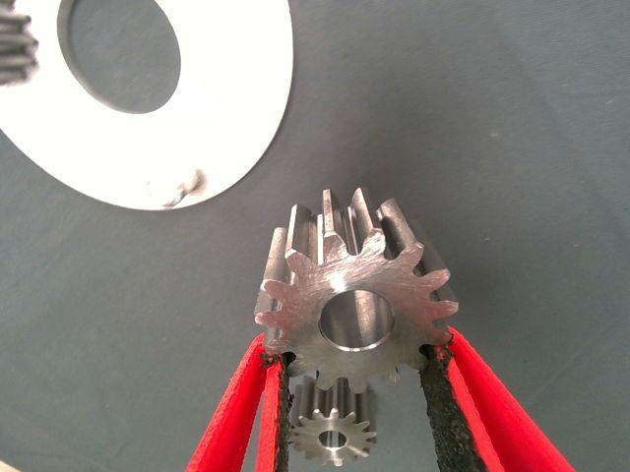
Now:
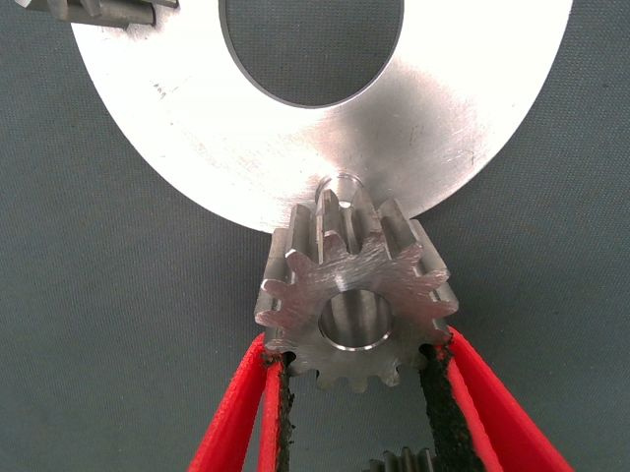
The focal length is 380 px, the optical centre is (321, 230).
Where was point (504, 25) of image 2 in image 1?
[249, 31]
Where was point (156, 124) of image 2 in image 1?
[49, 147]
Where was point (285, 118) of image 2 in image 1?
[132, 126]
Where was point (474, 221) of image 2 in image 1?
[298, 176]
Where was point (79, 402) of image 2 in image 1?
[66, 370]
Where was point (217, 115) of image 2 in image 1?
[87, 133]
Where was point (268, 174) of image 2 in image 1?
[134, 168]
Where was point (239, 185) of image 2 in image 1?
[118, 179]
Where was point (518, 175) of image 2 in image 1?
[315, 134]
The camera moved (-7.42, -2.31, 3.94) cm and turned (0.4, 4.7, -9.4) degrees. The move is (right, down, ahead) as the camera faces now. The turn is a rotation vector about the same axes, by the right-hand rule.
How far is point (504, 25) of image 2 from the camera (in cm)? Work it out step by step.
Same point in image 1: (249, 31)
Lens distortion: small
Without the rotation = (249, 31) rotated by (-0.4, -4.7, 9.4) degrees = (251, 20)
Parallax in x = 251 − 504 = -253 px
Pixels from centre = 251 − 321 = -70 px
Depth = (focal length × move right − pixels from centre × move ahead) / parallax = (380 × (-7.42) − (-70) × 3.94) / (-253) = (-2819.6 − (-275.8)) / (-253) = -2543.8 / (-253) = 10.1 cm
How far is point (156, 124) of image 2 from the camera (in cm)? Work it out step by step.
Same point in image 1: (49, 147)
Lens distortion: small
Without the rotation = (49, 147) rotated by (-0.4, -4.7, 9.4) degrees = (18, 96)
Parallax in x = 18 − 156 = -138 px
Pixels from centre = 18 − 321 = -303 px
Depth = (focal length × move right − pixels from centre × move ahead) / parallax = (380 × (-7.42) − (-303) × 3.94) / (-138) = (-2819.6 − (-1193.82)) / (-138) = -1625.78 / (-138) = 11.8 cm
